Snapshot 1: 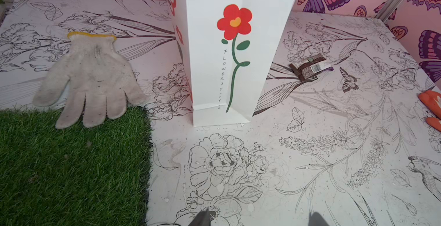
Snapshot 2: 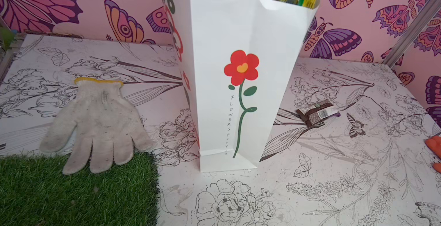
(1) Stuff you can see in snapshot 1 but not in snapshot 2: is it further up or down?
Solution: down
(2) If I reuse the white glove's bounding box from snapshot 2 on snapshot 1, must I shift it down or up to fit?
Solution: up
